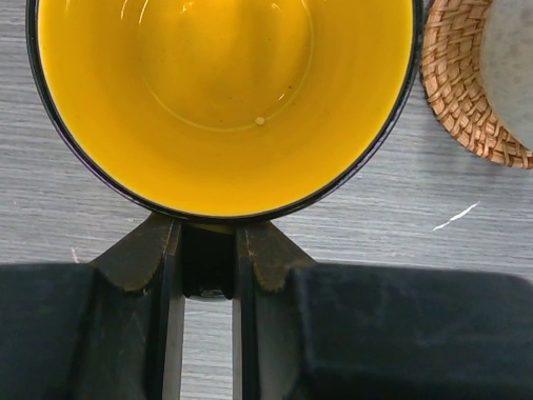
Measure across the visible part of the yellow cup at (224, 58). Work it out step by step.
Real size ~ 8.9 cm
Endpoints: (31, 58), (414, 58)
Apparent size = 414 - 31 = 383 px
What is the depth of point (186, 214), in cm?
10.3
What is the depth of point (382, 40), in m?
0.102
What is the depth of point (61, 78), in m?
0.101
